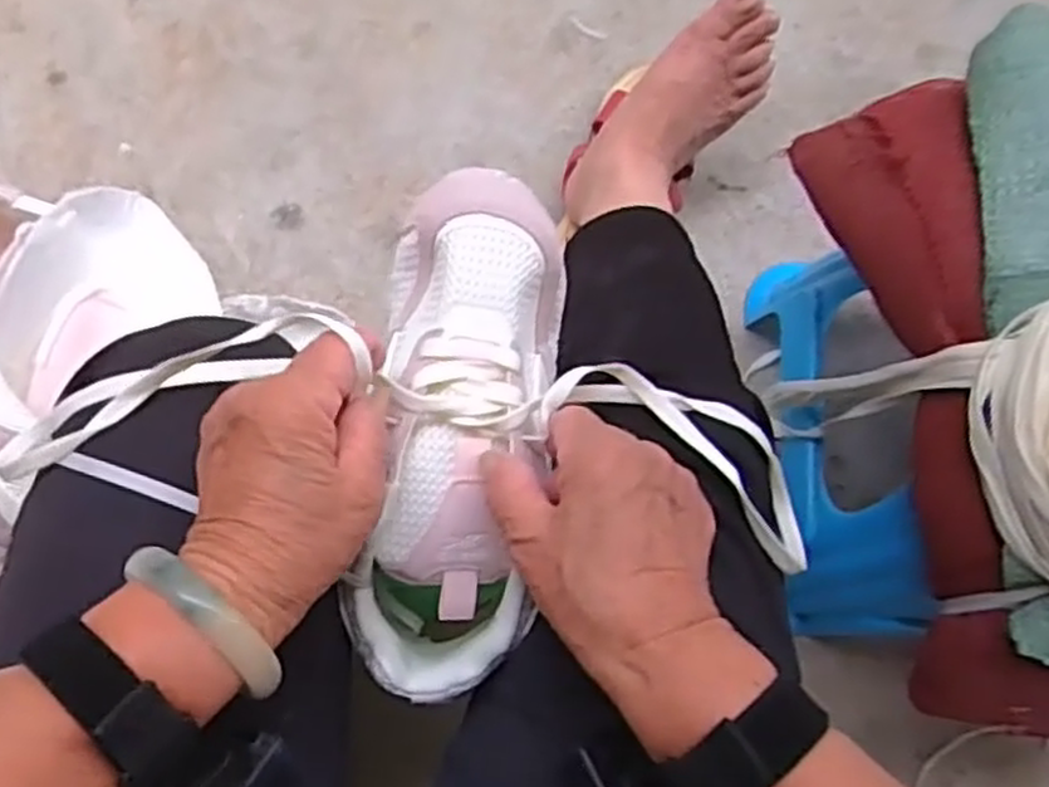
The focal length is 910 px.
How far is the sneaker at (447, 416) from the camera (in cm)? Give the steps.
Edges: (477, 168), (427, 705)
Real size across the line of sight ~ 24.9 cm
Size in the image = sqrt((477 - 427)**2 + (705 - 168)**2) = 539 px
Distance = focal length * real size / size in the image = 910 * 24.9 / 539 = 42.0 cm
